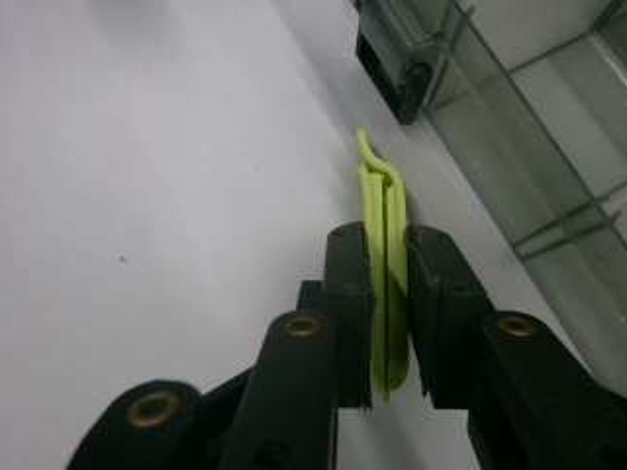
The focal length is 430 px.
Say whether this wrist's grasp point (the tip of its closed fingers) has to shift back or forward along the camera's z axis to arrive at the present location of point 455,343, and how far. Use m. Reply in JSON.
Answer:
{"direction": "back", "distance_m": 0.037}

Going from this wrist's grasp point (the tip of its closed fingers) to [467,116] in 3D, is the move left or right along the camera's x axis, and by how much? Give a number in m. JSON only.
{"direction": "right", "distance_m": 0.017}

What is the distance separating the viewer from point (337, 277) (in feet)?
0.259

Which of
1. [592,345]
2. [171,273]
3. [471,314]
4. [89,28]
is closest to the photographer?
[471,314]

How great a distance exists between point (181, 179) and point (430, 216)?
0.070 meters

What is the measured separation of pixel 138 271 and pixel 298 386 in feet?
0.245

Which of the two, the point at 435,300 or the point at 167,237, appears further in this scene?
the point at 167,237

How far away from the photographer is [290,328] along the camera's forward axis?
0.071 metres

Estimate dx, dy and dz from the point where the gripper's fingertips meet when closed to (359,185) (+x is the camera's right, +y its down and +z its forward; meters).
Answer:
(-0.006, -0.020, 0.003)

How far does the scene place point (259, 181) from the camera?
12.1 cm

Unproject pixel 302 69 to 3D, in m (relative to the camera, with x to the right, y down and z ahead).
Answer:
(-0.003, -0.050, 0.129)

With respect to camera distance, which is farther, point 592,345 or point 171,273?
point 171,273

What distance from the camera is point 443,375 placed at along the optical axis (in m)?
0.076

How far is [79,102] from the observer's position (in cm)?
13.1

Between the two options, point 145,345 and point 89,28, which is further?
point 89,28

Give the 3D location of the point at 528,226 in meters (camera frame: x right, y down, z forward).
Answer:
(0.050, -0.002, 0.096)

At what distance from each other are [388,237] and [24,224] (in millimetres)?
100

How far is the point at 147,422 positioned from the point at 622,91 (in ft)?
0.484

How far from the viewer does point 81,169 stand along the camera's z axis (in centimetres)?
12.5

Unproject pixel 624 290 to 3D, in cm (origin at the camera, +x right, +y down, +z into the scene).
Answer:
(5.7, 1.0, 7.3)

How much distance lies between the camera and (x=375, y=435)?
10.3 centimetres

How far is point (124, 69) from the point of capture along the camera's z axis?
13.2 centimetres

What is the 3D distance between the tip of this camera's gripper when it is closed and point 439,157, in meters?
0.034

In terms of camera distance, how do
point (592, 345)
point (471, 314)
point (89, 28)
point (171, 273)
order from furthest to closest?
point (89, 28) → point (171, 273) → point (592, 345) → point (471, 314)

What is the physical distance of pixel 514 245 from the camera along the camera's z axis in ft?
0.355

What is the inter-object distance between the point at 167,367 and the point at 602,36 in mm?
158

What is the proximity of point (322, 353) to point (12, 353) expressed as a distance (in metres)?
0.093
